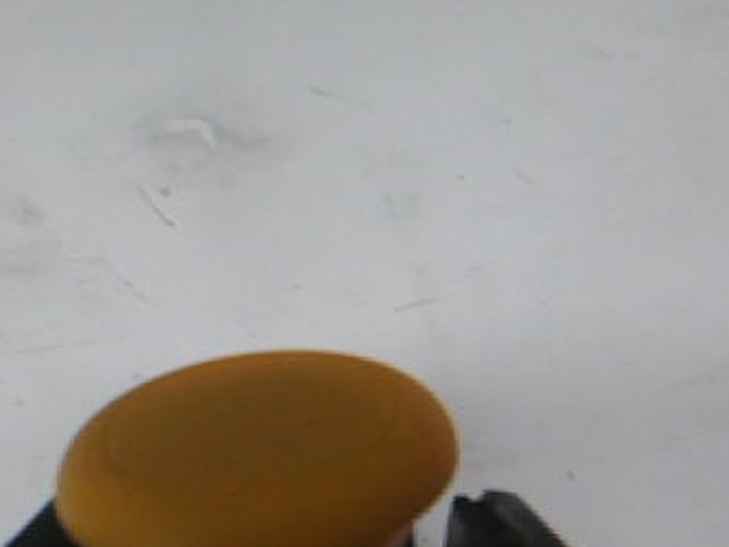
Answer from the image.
the spot at (434, 149) distance to camera	24.9 centimetres
the spot at (495, 250) z-depth	24.5 centimetres
sensor-to-spot at (660, 213) distance	24.9 centimetres
the spot at (697, 346) z distance from camera	24.3 centimetres
the spot at (303, 425) depth estimate	10.7 centimetres
more distant of the spot at (476, 508) / the spot at (93, 176)	The spot at (93, 176)
Distance (the spot at (434, 149), the spot at (495, 250))	2.7 centimetres
straight-line distance the spot at (660, 213) to the spot at (476, 508)	15.5 centimetres
